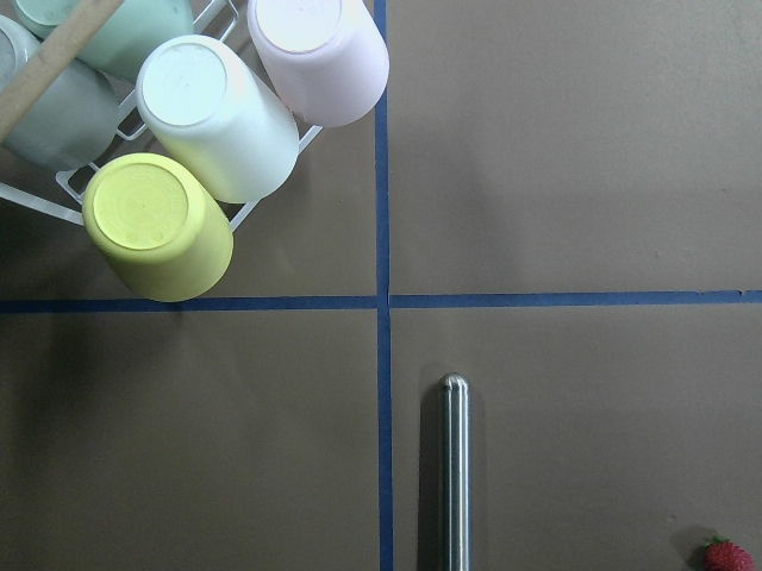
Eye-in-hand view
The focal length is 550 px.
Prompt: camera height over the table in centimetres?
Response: 41.5 centimetres.

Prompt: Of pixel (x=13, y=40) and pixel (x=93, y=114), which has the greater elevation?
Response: Pixel (x=13, y=40).

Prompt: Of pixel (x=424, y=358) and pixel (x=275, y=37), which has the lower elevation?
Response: Pixel (x=424, y=358).

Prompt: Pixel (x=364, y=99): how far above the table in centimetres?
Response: 9.4 centimetres.

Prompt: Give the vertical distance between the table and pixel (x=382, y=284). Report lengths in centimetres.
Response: 0.0 centimetres.

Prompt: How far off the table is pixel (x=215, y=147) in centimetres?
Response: 14.0 centimetres.

